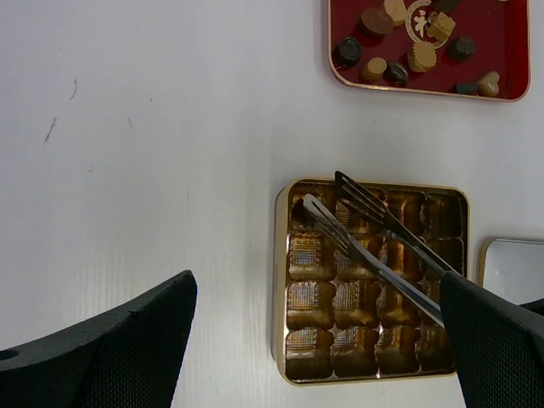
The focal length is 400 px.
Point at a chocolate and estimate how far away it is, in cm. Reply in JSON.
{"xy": [349, 49], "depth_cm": 39.9}
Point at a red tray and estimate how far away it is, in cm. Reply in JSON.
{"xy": [498, 23], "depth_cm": 46.1}
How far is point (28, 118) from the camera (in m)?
0.337
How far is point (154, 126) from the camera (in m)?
0.363
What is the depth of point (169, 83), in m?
0.367
